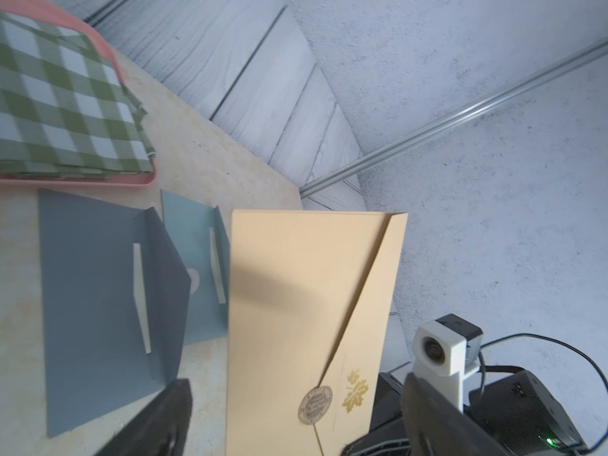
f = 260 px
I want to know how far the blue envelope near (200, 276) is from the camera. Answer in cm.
40.0 centimeters
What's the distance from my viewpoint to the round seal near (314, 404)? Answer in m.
0.150 meters
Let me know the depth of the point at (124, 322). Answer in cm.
27.7 centimeters
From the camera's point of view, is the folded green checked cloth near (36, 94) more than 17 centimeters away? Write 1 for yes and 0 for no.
1
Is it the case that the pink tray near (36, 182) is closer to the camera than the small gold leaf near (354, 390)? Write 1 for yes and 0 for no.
0
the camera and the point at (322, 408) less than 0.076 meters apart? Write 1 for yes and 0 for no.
0
